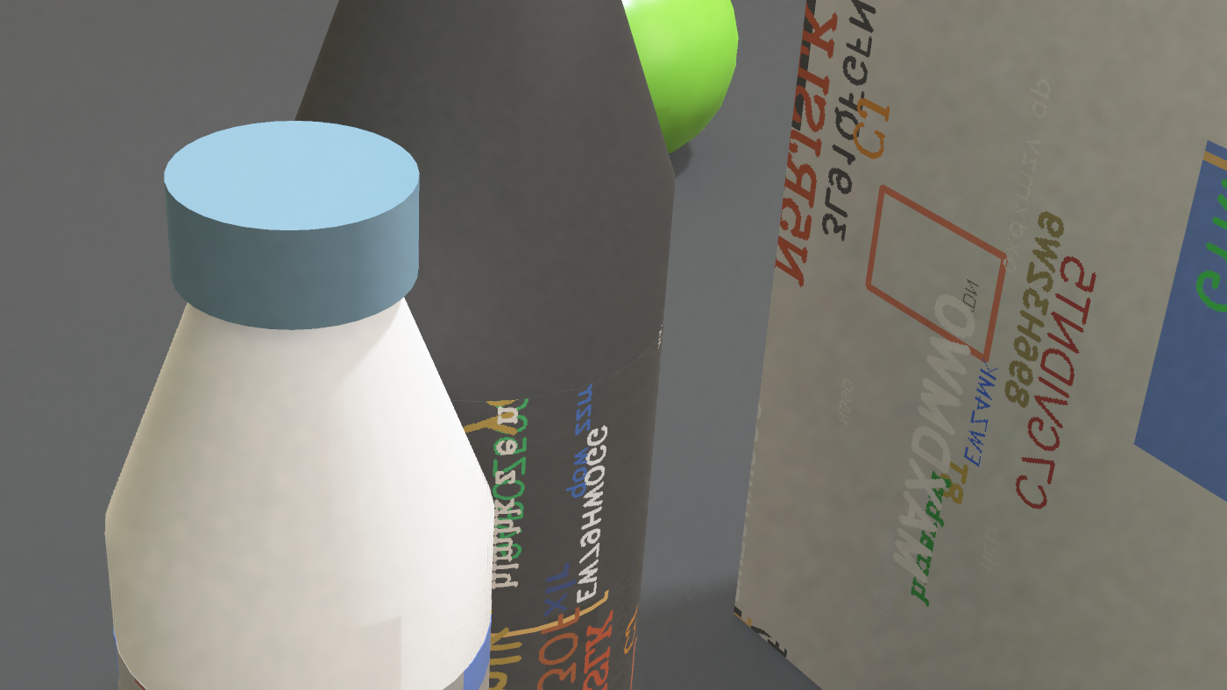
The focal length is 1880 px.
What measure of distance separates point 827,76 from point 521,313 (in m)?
0.10

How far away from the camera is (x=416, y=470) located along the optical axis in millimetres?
233

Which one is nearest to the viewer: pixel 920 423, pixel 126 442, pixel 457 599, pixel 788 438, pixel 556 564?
pixel 457 599

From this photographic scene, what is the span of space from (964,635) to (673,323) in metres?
0.19

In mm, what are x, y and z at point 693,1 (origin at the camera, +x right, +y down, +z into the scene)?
(24, -105, 573)

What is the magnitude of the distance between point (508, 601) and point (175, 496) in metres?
0.08

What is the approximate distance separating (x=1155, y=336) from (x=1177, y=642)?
5.2cm

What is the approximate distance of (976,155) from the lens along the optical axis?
1.044 ft

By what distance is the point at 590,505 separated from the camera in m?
0.29

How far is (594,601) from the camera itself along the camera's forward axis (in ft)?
0.99

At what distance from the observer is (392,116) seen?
0.26 metres

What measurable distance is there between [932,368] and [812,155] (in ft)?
0.15

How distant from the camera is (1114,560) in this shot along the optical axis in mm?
317

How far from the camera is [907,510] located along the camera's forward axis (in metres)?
0.36

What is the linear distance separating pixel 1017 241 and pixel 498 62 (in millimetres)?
105

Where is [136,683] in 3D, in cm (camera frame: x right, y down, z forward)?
(-6.2, 4.4, 24.4)

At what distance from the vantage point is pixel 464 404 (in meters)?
0.27

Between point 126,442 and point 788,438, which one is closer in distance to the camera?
point 788,438

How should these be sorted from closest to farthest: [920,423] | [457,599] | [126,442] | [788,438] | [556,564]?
1. [457,599]
2. [556,564]
3. [920,423]
4. [788,438]
5. [126,442]

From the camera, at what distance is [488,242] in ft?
0.85

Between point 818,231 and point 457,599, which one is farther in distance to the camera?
point 818,231

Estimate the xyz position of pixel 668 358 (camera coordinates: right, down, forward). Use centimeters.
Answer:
(1.5, 0.4, 51.0)

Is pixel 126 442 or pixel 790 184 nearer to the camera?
pixel 790 184
